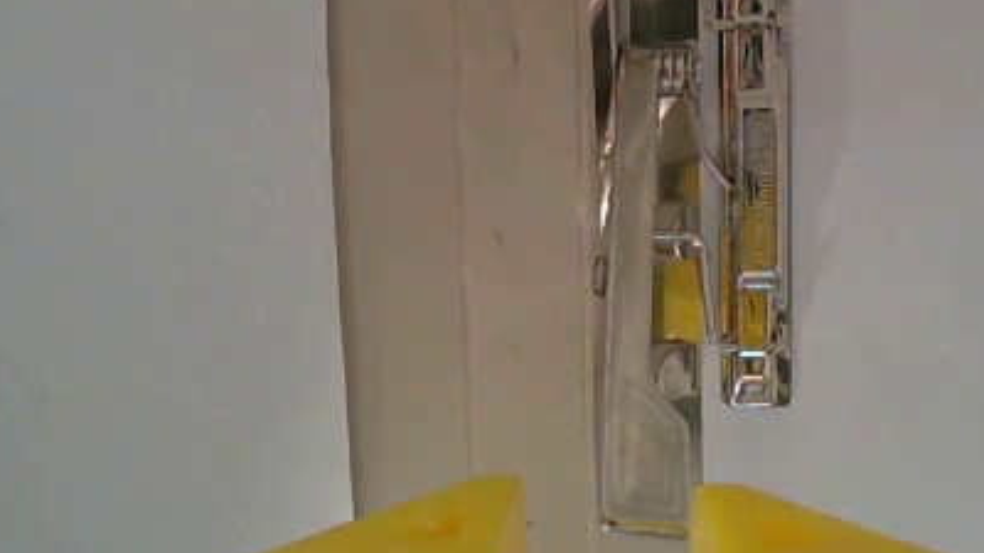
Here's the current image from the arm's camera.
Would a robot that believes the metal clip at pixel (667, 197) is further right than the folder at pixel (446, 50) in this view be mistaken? no
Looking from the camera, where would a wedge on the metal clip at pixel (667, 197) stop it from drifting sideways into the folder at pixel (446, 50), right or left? left
